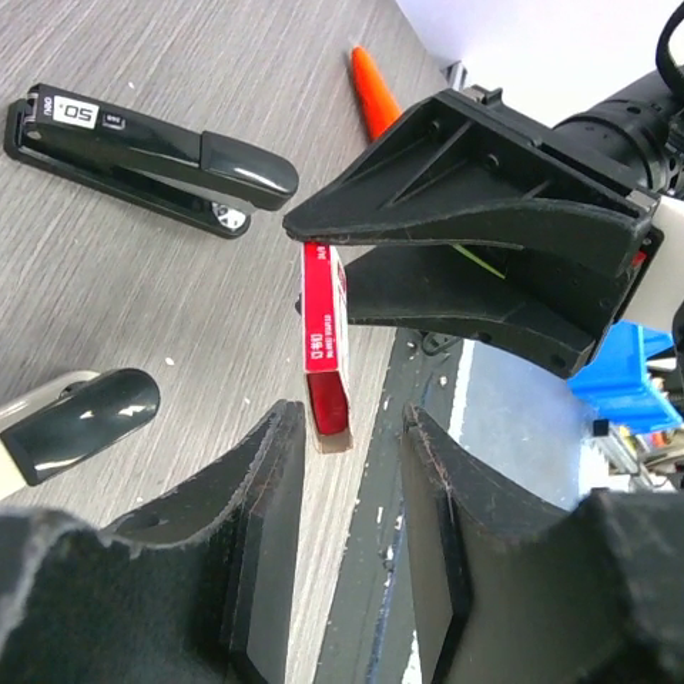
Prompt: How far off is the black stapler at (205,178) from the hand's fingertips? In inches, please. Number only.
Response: 8.6

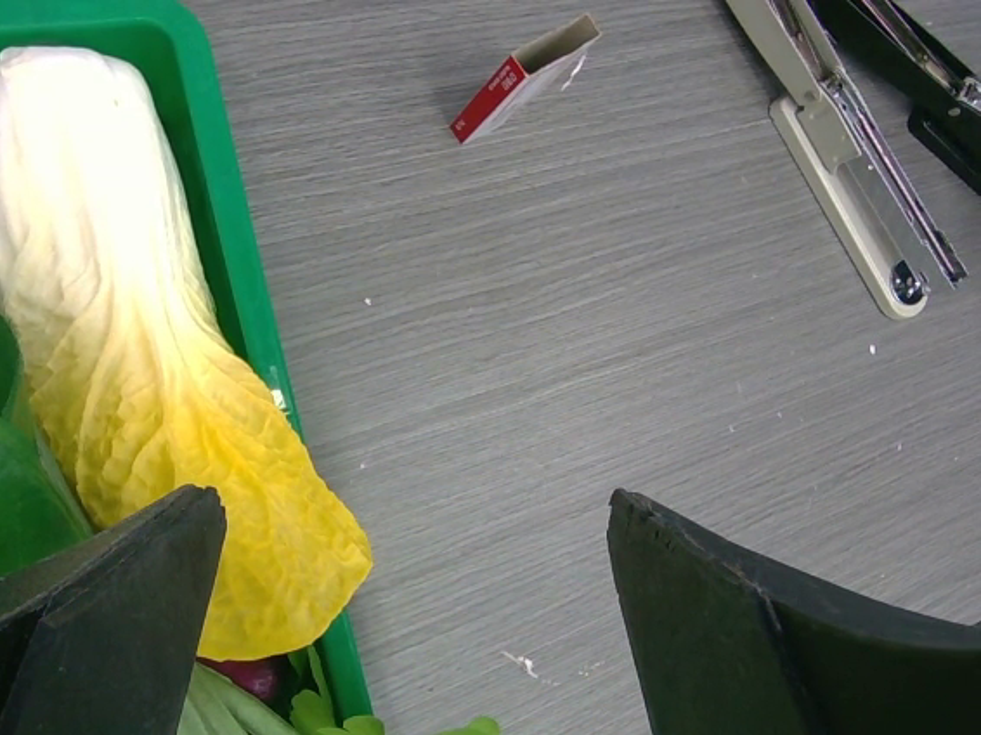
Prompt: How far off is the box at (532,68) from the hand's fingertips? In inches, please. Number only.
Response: 7.7

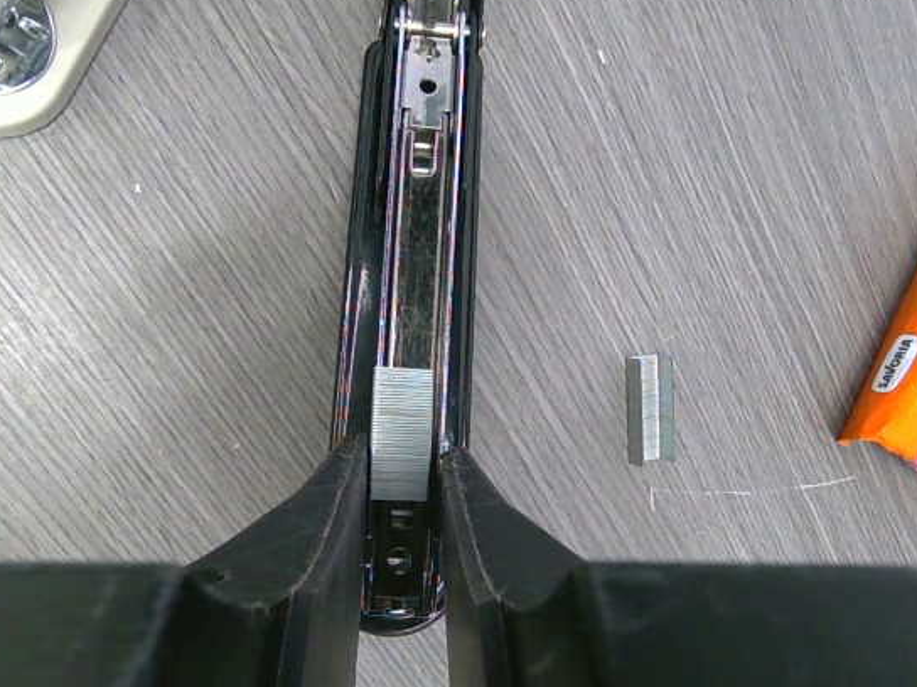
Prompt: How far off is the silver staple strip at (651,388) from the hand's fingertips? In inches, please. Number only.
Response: 4.2

